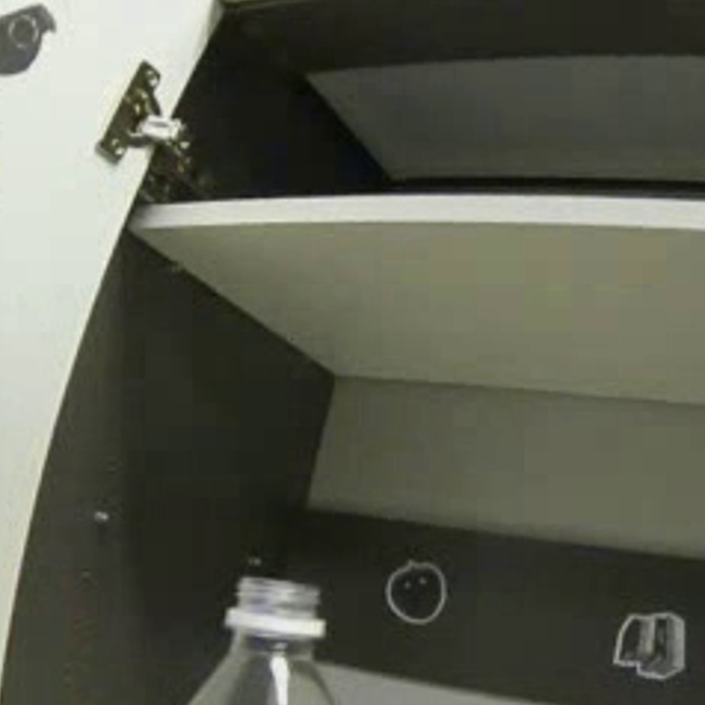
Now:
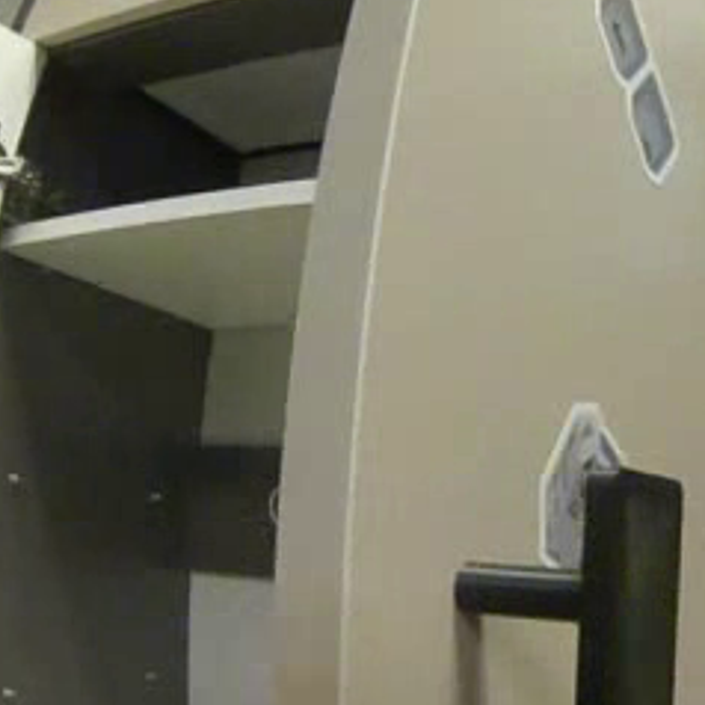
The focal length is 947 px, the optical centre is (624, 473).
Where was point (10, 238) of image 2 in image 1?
[146, 216]
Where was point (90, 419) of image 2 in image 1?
[195, 456]
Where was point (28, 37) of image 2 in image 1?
out of view
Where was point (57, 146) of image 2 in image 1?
[210, 122]
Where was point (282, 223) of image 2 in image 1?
[522, 244]
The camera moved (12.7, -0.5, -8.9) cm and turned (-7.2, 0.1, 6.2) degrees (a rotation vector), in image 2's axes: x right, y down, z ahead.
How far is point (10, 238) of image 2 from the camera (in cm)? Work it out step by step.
Same point in image 1: (146, 216)
Lens distortion: too large to triangulate
Depth ≈ 50.1 cm
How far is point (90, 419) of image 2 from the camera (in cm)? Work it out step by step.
Same point in image 1: (195, 456)
Lens distortion: too large to triangulate
Depth ≈ 60.2 cm
